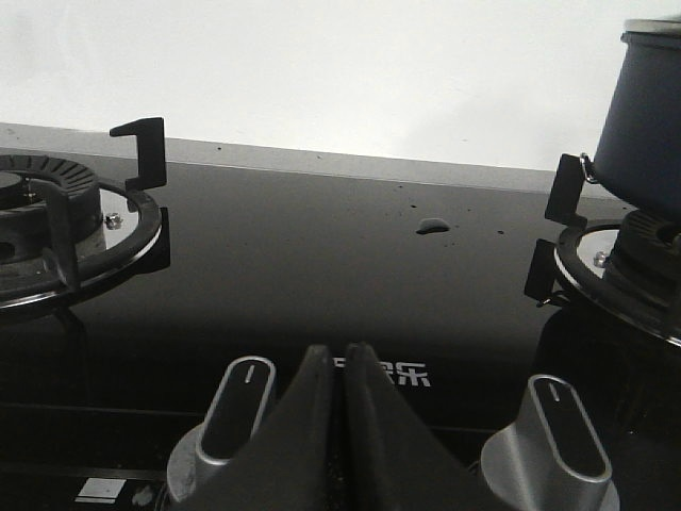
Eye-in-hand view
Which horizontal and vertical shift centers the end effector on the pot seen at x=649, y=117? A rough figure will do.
The lateral and vertical move bringing the gripper in line with the pot seen at x=649, y=117 is 16 cm to the right and 3 cm up.
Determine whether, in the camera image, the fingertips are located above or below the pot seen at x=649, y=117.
The fingertips appear below the pot seen at x=649, y=117 in the camera image.
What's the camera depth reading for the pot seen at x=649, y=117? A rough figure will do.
The camera's distance to the pot seen at x=649, y=117 comes out to 27 cm.
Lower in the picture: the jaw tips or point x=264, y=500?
Point x=264, y=500 is lower in the picture.
